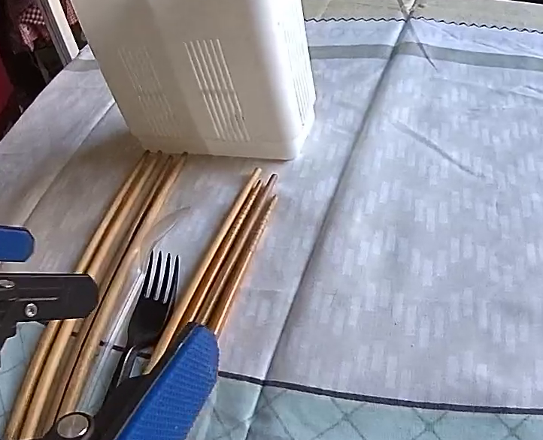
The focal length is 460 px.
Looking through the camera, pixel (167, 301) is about 0.254 meters away.
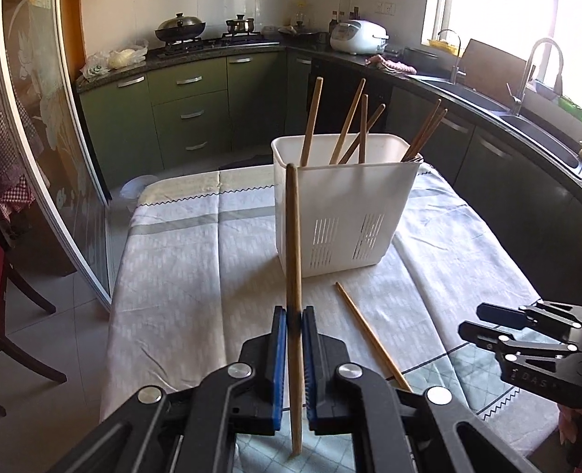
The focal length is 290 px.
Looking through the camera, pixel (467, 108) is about 0.759 meters away.
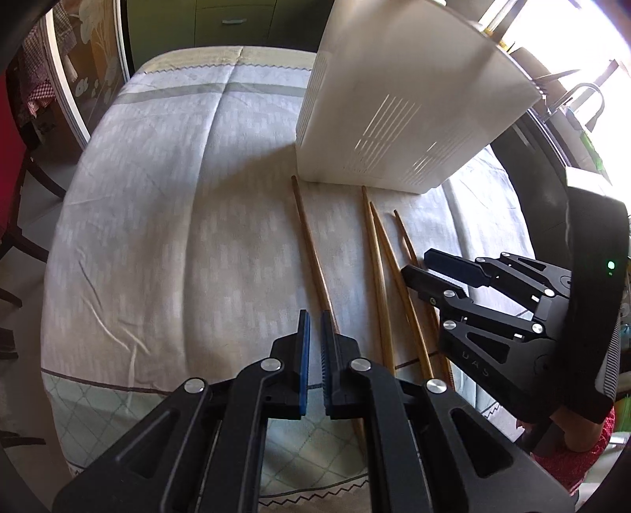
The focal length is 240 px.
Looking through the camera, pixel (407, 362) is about 0.160 meters away.
